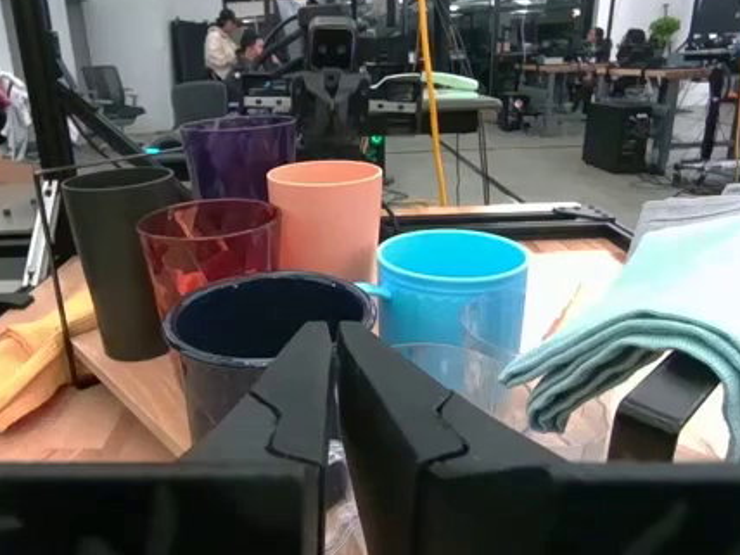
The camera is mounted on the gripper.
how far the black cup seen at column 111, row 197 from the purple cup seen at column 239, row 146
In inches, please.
4 inches
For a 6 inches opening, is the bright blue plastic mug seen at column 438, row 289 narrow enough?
Yes
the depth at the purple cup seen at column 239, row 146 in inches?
16 inches
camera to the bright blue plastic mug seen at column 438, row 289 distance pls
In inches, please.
12 inches
